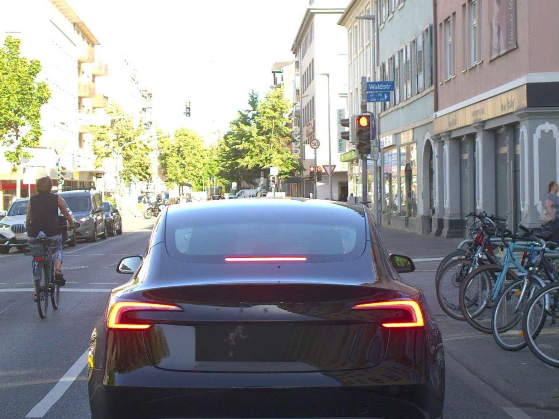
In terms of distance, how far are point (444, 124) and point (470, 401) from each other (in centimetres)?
3238

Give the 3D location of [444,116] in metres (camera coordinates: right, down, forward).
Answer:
(5.31, -2.98, 39.59)

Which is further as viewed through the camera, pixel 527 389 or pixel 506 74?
pixel 506 74

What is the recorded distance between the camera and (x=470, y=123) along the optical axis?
116 ft

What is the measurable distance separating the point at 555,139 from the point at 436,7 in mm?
15728

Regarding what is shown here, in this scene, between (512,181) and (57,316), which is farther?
(512,181)

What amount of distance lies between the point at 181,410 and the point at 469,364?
558cm

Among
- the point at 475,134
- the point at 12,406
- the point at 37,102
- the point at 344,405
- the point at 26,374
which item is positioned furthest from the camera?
the point at 37,102

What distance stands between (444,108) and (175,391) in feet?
117

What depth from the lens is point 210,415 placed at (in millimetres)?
5757

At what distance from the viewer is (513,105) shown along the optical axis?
29.7 metres

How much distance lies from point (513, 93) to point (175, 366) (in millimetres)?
25199

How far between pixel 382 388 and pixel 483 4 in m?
29.7

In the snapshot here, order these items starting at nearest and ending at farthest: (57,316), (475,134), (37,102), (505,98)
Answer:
(57,316) < (505,98) < (475,134) < (37,102)

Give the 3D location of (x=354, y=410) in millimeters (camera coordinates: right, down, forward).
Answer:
(348, 921, 5676)

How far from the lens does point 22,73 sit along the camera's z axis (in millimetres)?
44582

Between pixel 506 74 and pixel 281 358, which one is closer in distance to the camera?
pixel 281 358

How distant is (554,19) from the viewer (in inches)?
1071

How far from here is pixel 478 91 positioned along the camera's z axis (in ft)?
113

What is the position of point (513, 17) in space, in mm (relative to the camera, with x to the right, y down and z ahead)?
(5633, -4584, 29624)

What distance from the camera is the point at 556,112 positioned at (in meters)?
27.1

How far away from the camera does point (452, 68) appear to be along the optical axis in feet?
128

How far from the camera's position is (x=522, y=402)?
8780mm
